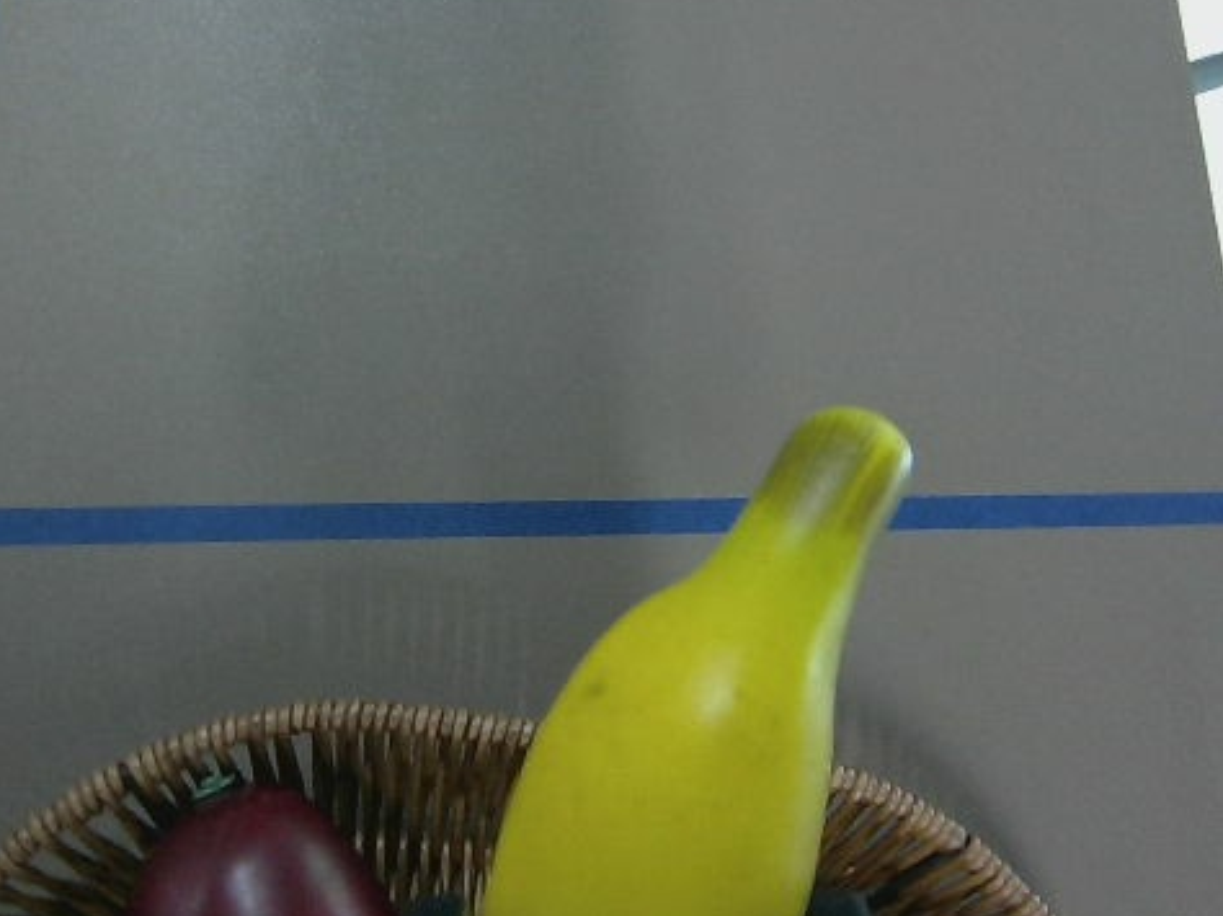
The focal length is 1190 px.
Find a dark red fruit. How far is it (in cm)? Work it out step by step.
Pixel: (254, 860)
Edges: (148, 859), (362, 859)
Span in pixels = 362 − 148 = 214 px
Actual span ≈ 4.8 cm
Distance = focal length × actual span / span in pixels = 1190 × 4.8 / 214 = 26.7 cm
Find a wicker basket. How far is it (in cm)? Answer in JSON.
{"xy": [414, 777], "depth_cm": 29.5}
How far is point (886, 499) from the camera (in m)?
0.153
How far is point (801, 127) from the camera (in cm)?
38.7
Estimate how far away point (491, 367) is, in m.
0.355
